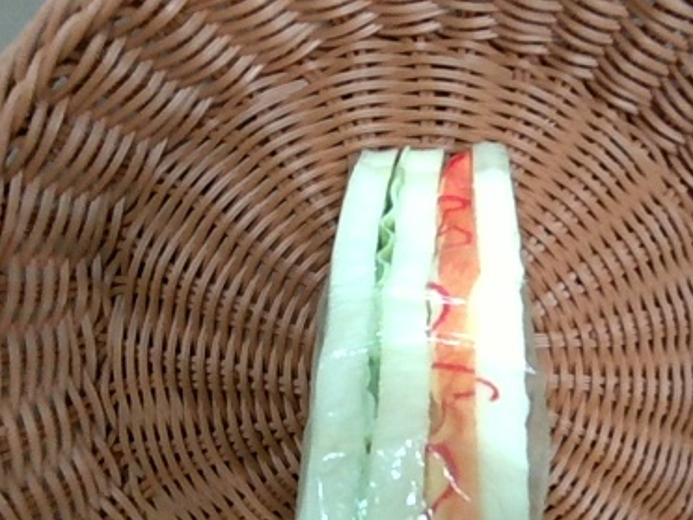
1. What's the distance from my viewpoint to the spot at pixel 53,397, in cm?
Roughly 24.6 cm.
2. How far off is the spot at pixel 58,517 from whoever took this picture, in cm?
Roughly 23.8 cm.
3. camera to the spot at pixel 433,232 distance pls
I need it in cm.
Roughly 19.8 cm.
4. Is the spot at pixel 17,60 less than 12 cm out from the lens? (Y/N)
N.
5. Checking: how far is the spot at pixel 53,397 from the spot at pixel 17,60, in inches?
Roughly 4.1 in.
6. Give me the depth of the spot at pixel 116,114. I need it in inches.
Roughly 9.2 in.
